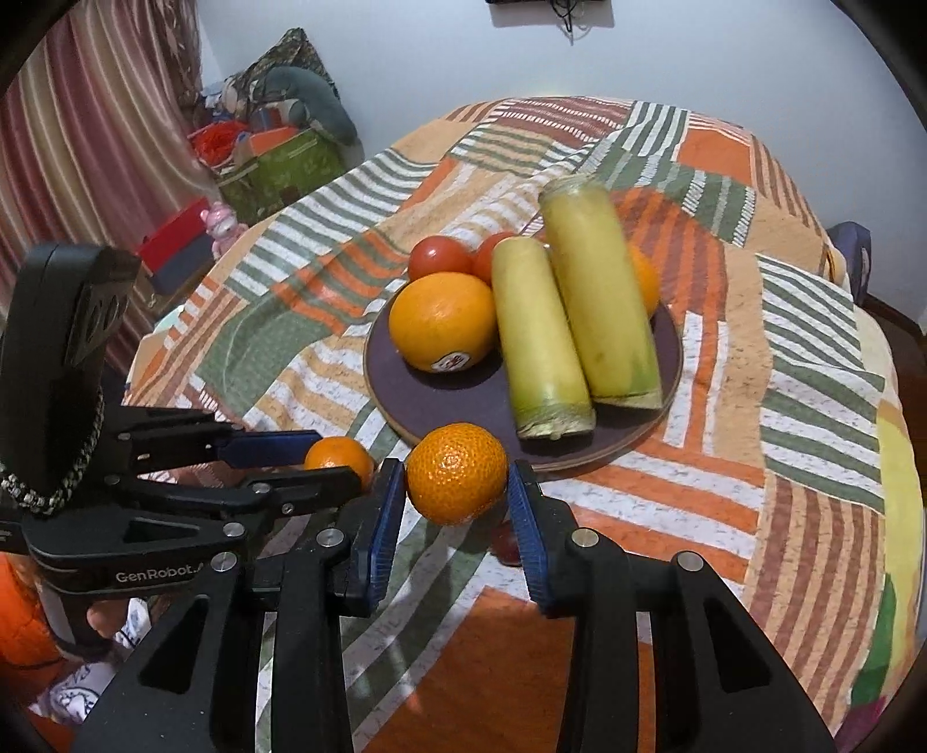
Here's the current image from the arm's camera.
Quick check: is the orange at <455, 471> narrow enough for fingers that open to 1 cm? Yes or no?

no

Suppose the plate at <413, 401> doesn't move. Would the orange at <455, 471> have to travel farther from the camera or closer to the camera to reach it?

farther

